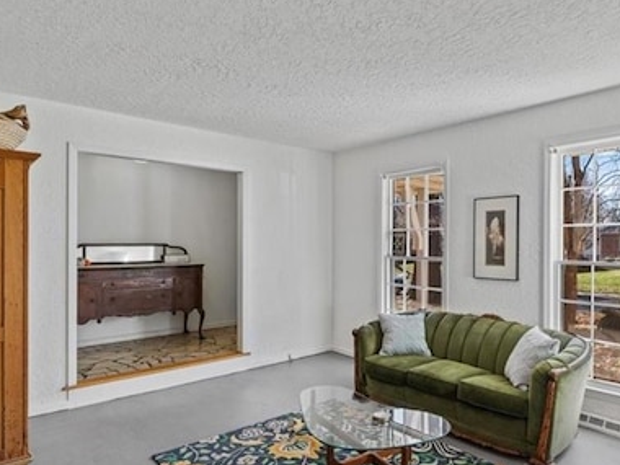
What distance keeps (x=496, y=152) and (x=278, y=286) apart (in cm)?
302

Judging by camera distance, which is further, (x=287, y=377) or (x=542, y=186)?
(x=287, y=377)

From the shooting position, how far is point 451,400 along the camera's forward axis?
3219 millimetres

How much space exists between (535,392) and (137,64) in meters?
3.40

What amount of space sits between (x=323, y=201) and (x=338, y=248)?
0.66 metres

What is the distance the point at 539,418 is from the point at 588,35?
233cm

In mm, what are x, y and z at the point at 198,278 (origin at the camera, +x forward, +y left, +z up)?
(6769, 1482, -651)

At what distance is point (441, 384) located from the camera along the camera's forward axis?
3276mm

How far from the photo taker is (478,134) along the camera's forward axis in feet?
13.9

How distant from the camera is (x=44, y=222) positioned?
441 centimetres

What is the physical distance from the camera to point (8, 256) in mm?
2629

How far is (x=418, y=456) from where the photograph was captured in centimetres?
295

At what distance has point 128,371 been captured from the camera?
5.07 meters

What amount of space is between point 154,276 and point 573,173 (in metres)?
5.20

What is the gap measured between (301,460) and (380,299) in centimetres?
267

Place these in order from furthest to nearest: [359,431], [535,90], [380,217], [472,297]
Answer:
1. [380,217]
2. [472,297]
3. [535,90]
4. [359,431]

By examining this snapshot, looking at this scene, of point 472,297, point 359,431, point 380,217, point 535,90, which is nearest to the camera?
point 359,431

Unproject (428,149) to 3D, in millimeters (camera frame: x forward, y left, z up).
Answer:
(4803, -1294, 892)

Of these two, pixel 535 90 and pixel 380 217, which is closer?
pixel 535 90

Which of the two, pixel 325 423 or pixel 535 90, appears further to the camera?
pixel 535 90

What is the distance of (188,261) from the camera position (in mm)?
7242

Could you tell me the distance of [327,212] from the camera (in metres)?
6.17

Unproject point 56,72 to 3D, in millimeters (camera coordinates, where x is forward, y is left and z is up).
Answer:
(3672, 1737, 1123)
